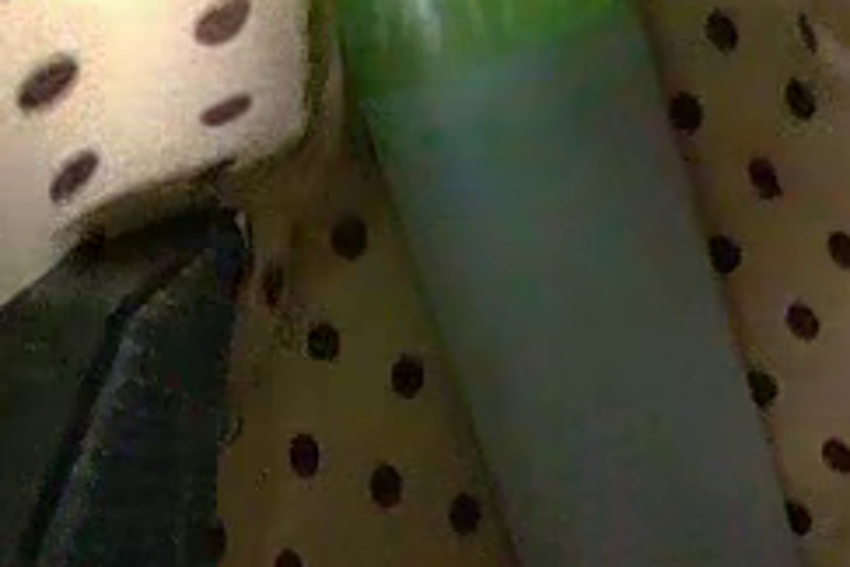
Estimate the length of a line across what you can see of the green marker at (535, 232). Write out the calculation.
Physical span: about 2.3 cm
Edges: (417, 273), (686, 182)
Apparent span = sqrt((686 - 417)^2 + (273 - 182)^2) = 284 px
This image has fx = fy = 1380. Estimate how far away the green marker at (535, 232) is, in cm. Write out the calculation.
Depth = focal length * physical span / apparent span = 1380 * 2.3 / 284 = 11.2 cm
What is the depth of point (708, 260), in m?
0.125
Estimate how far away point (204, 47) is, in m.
0.082
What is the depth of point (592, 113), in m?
0.107
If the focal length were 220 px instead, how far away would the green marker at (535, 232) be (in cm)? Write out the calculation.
Depth = focal length * physical span / apparent span = 220 * 2.3 / 284 = 1.8 cm
